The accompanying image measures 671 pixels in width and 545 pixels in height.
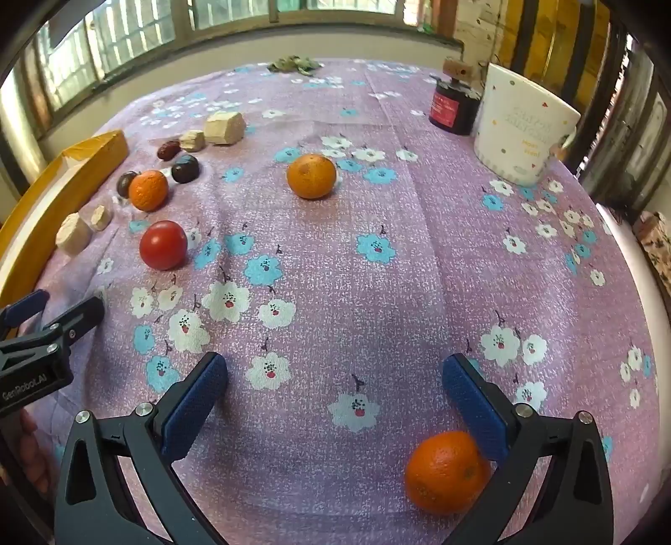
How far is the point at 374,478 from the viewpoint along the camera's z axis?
0.083 m

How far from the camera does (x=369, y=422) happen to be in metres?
0.097

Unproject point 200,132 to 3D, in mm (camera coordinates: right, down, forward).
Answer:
(-132, -146, 200)

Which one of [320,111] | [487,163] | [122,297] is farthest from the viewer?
[320,111]

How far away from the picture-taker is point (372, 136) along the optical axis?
0.220m

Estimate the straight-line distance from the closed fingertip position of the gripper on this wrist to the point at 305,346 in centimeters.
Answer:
2.0

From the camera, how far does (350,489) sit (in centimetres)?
8.0

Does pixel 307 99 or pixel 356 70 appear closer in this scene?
pixel 307 99

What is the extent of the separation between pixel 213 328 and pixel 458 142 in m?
0.282

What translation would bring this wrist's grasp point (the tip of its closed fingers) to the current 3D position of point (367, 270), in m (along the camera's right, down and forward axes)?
(0.017, -0.041, 0.009)

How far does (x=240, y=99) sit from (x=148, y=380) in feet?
1.244

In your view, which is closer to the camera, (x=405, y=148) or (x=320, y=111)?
(x=405, y=148)

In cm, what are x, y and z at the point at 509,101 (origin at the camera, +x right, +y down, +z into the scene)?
(14.6, -14.8, 13.7)

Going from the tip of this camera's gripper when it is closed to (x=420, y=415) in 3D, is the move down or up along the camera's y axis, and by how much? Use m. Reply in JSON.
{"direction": "down", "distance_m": 0.023}

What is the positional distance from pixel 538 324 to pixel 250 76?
1.949ft

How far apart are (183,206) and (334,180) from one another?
11.5cm

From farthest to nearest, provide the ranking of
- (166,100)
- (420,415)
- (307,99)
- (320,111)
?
1. (166,100)
2. (307,99)
3. (320,111)
4. (420,415)

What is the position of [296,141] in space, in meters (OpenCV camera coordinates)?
(-0.034, -0.127, 0.210)

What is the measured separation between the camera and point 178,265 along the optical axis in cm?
13.8

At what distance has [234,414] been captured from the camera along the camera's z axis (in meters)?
0.097

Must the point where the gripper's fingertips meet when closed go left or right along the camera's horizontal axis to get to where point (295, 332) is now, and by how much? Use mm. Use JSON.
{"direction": "left", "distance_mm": 19}

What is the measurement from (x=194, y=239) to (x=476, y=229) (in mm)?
189

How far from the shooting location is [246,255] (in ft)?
0.467

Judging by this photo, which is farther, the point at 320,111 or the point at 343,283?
the point at 320,111

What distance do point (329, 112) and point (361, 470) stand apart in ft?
1.052

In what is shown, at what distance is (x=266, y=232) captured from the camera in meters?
0.152

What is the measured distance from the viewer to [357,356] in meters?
0.114
